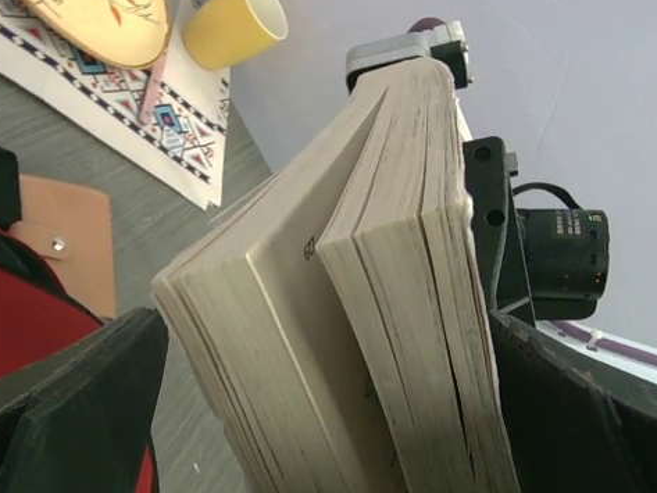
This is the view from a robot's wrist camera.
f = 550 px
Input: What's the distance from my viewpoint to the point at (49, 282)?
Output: 340 mm.
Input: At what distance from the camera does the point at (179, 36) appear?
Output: 634 mm.
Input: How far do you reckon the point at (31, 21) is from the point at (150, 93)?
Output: 126 mm.
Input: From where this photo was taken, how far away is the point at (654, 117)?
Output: 595 mm.
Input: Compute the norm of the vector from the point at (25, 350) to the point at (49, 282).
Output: 50 mm.
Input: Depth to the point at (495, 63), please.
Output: 620 mm.
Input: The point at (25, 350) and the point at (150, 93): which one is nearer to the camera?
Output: The point at (25, 350).
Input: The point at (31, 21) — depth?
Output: 459 mm.
